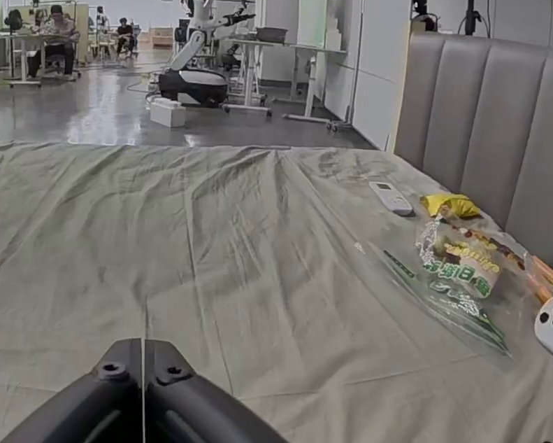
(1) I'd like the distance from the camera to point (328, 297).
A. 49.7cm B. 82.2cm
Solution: A
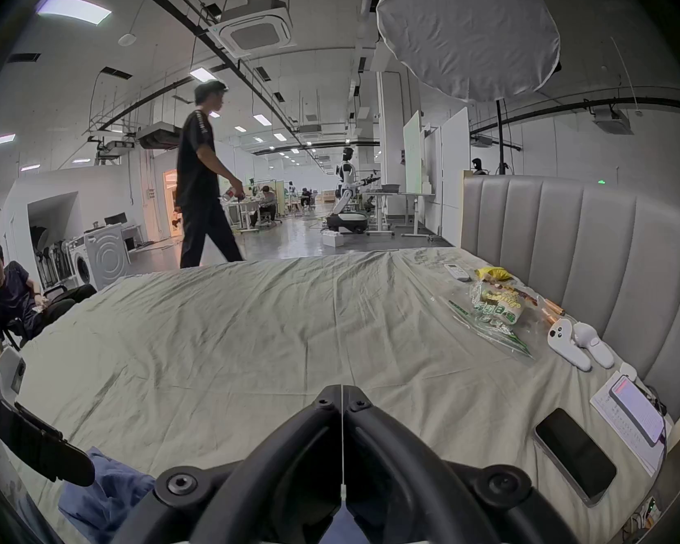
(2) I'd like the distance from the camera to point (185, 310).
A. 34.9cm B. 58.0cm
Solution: B
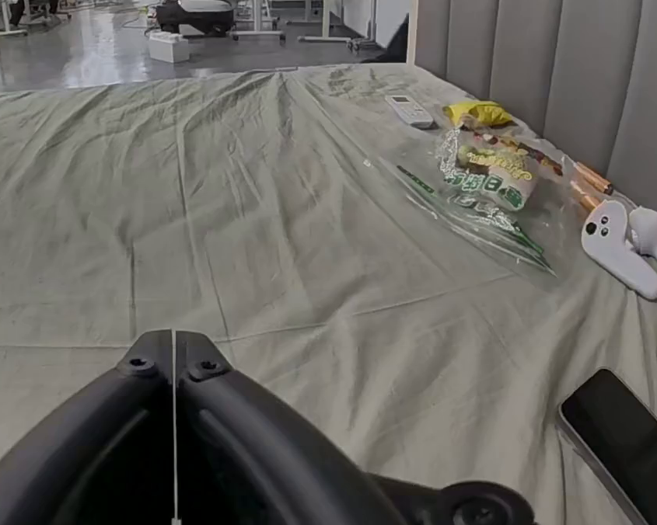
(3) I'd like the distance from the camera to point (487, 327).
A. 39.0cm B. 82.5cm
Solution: A
